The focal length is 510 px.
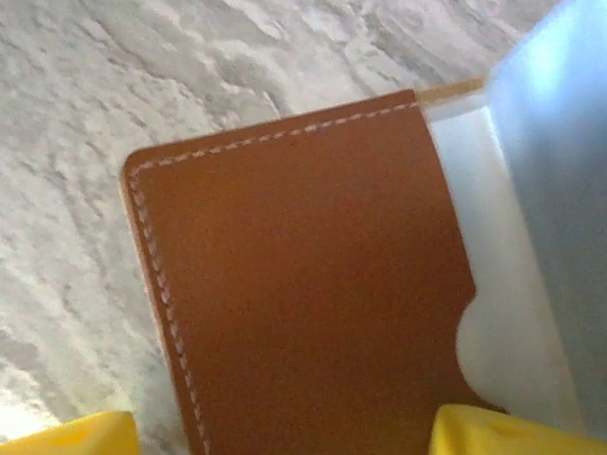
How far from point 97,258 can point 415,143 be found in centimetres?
6.5

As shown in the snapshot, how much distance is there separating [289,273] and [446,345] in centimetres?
3.4

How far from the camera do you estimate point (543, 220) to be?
9.7 cm

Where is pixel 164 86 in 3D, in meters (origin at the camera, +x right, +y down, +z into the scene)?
(-0.028, -0.028, 0.101)

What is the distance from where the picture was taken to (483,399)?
98mm

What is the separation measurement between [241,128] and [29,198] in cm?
4.4

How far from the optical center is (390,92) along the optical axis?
103mm

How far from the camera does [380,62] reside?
0.10 m

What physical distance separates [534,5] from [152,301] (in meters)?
0.10

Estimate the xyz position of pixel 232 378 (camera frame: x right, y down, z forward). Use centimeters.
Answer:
(-1.2, 2.6, 8.7)

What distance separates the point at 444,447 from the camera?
9.0cm

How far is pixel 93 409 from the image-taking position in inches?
3.72

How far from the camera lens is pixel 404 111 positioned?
3.94 inches

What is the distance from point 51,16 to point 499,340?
0.360 feet

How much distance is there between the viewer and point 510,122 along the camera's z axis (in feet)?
0.33

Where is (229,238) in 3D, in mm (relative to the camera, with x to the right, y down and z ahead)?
(-13, 2, 90)

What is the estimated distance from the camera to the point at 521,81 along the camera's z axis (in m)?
0.10

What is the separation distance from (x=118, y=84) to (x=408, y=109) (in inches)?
2.27
